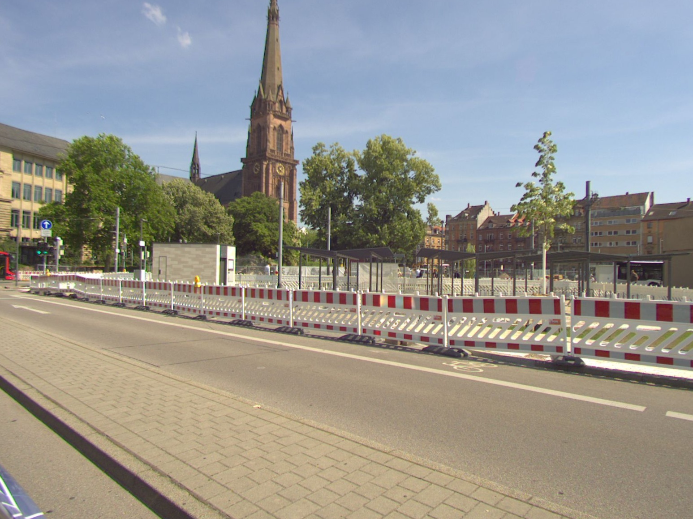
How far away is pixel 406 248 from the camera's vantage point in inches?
2497

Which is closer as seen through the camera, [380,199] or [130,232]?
[380,199]

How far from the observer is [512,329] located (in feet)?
43.6

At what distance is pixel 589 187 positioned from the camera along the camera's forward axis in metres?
26.6

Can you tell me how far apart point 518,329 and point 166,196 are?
2927 inches

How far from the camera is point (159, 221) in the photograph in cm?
6727

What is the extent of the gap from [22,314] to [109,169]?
60.8 meters

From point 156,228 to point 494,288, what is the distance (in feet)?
181

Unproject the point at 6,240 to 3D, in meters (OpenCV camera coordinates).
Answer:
(-44.52, -2.36, 59.08)

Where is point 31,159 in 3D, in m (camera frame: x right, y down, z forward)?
(-51.89, -16.00, 74.15)

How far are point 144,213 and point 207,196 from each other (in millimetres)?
14881

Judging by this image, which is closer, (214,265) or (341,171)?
(214,265)

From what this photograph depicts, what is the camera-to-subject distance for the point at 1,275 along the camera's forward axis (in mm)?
43216

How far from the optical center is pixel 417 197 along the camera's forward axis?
64289mm

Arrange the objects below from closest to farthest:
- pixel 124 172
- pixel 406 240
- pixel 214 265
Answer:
pixel 214 265 → pixel 406 240 → pixel 124 172

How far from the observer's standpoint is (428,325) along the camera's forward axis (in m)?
13.1

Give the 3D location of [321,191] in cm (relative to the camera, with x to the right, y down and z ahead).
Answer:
(-353, -958, 6448)

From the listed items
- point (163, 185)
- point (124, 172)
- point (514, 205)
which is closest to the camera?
point (514, 205)

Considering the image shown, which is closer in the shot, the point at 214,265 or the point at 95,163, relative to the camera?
the point at 214,265

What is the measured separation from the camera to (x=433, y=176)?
61944 millimetres

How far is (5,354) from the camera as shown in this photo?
6908 mm

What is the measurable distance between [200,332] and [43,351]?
411cm

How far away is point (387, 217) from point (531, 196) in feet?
186
